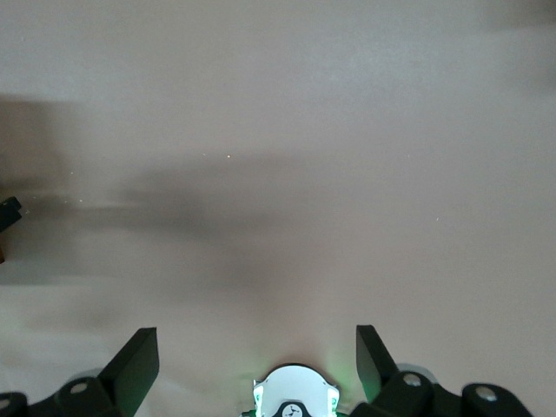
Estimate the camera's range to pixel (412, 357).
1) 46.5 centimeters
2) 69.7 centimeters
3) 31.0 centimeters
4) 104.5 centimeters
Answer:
2
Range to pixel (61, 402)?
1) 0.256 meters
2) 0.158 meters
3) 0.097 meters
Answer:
3
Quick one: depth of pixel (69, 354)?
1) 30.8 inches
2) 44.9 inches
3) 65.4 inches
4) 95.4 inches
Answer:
1
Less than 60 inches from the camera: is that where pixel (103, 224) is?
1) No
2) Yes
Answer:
2
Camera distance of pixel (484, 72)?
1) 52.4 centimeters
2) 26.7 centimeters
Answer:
1
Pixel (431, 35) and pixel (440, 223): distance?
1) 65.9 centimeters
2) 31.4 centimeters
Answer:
2
